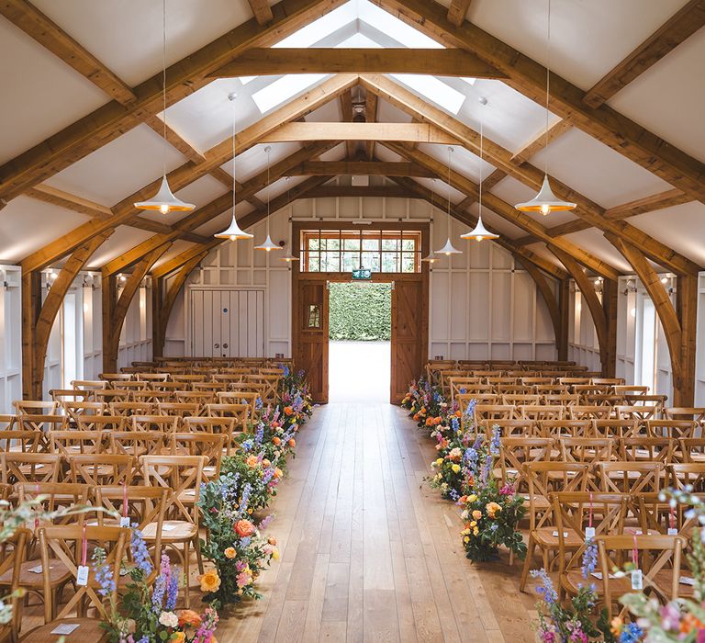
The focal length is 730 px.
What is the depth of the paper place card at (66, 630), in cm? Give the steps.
Opposite edges: (50, 634), (79, 624)
Real size ≈ 14.8 cm
Size in pixels = sqrt((79 - 50)^2 + (634 - 624)^2) = 31 px
Depth = focal length * real size / size in pixels = 730 * 14.8 / 31 = 348.5 cm
